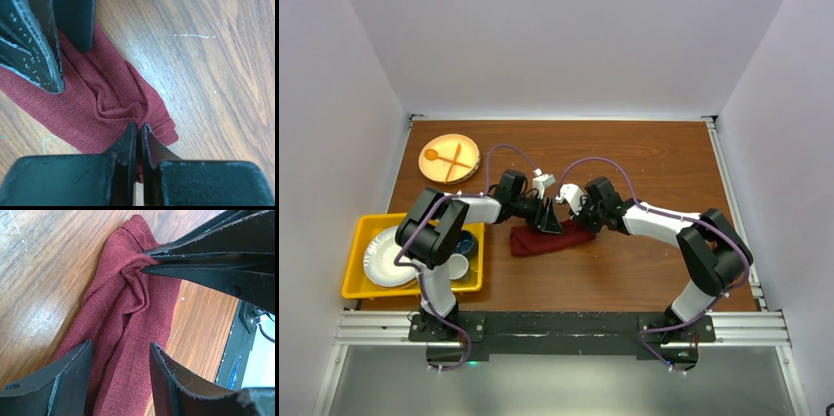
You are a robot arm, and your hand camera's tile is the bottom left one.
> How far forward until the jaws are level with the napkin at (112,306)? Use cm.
about 3.3cm
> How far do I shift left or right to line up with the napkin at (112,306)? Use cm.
0.7cm left
